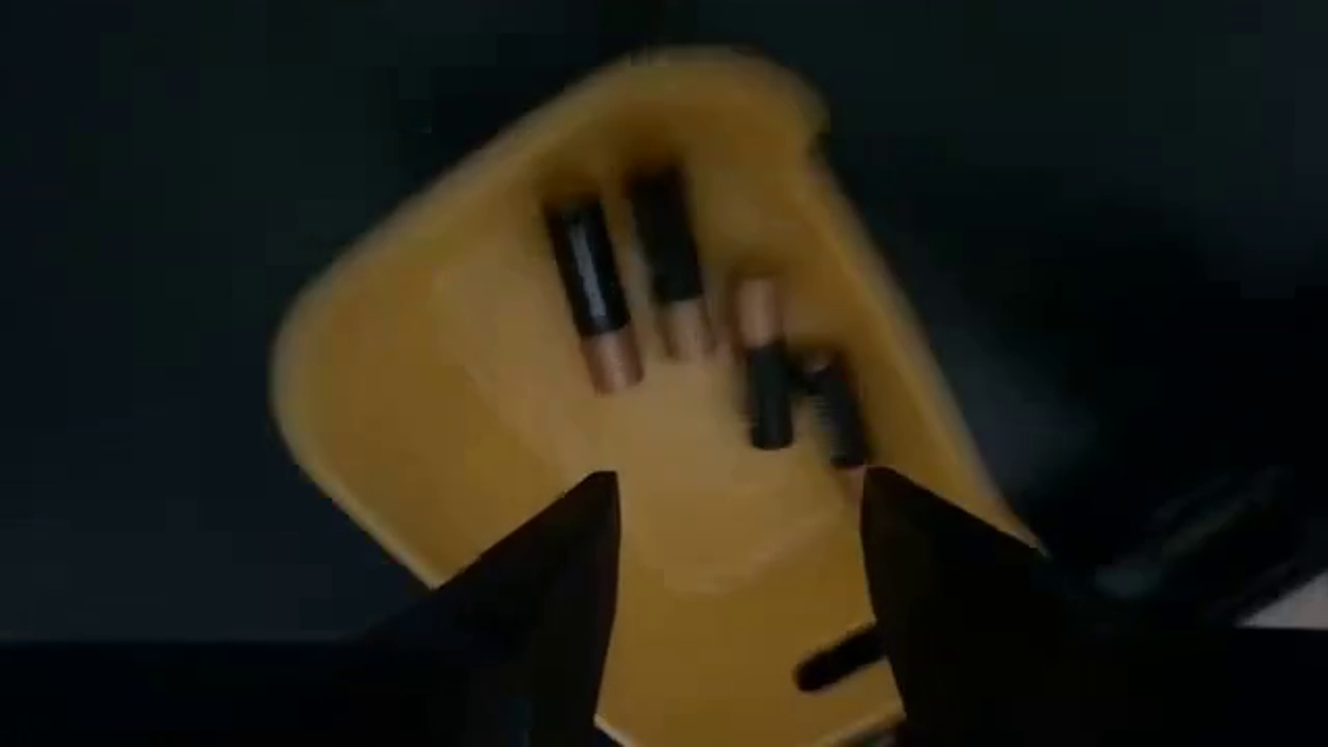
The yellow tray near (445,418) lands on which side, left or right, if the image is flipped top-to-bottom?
left

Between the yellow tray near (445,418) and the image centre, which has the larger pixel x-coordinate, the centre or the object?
the centre

